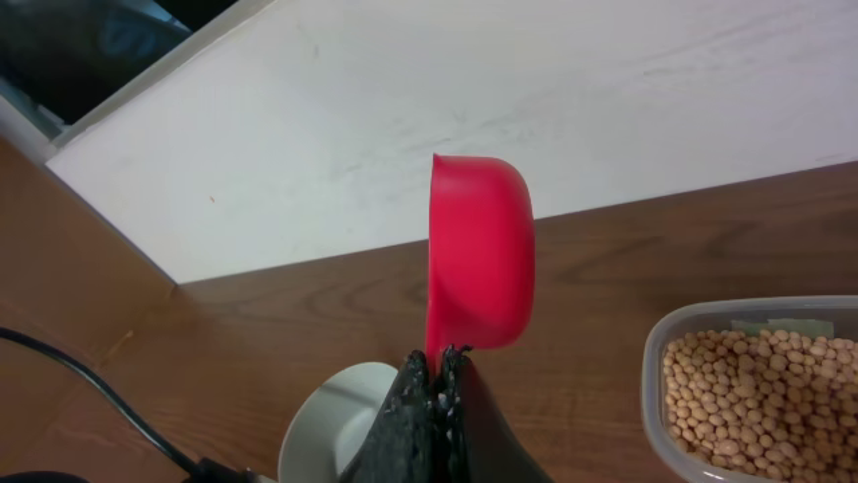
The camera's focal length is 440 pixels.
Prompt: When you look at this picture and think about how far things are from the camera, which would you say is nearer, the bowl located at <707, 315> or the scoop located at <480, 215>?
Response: The scoop is closest.

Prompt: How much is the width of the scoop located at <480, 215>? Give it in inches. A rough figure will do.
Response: Something like 1 in.

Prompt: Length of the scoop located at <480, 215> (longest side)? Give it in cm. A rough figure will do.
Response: It's about 5 cm long.

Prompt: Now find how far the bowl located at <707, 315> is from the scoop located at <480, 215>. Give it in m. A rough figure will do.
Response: Roughly 0.26 m.

